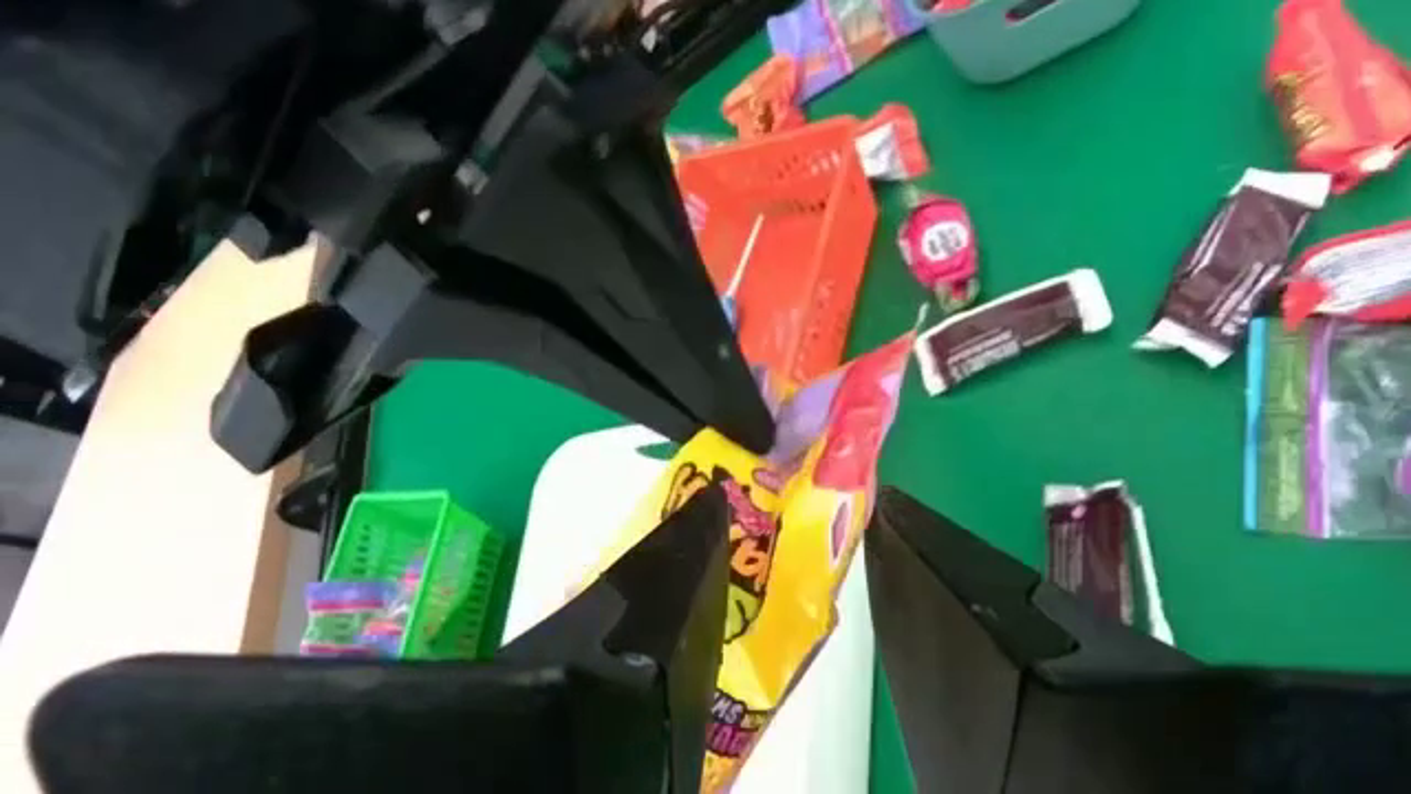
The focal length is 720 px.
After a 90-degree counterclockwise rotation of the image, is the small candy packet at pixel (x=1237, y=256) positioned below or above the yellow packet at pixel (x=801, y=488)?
above
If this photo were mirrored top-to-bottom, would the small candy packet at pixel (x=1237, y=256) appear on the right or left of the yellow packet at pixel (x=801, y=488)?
right
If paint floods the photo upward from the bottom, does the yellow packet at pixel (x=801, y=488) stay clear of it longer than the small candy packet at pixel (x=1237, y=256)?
no
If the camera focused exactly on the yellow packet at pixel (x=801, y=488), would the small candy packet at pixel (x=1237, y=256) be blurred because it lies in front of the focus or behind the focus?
behind the focus
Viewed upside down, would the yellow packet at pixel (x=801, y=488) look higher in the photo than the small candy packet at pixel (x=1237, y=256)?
yes
